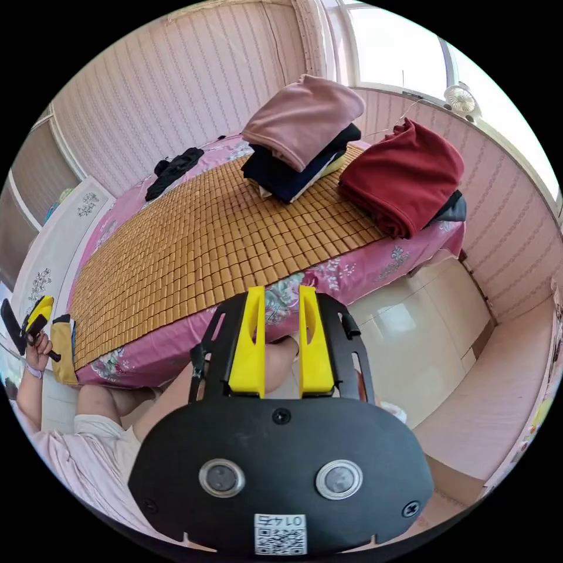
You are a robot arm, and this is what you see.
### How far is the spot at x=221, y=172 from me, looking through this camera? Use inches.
25.1 inches

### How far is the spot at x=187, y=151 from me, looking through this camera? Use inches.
34.3 inches

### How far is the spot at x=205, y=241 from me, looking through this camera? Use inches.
16.6 inches

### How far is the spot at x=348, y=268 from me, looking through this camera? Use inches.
12.5 inches

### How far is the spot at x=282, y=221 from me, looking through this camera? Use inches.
15.3 inches

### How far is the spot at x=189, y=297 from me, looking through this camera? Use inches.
13.6 inches

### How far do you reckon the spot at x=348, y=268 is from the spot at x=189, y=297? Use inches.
14.0 inches

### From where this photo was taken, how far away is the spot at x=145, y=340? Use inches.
12.7 inches

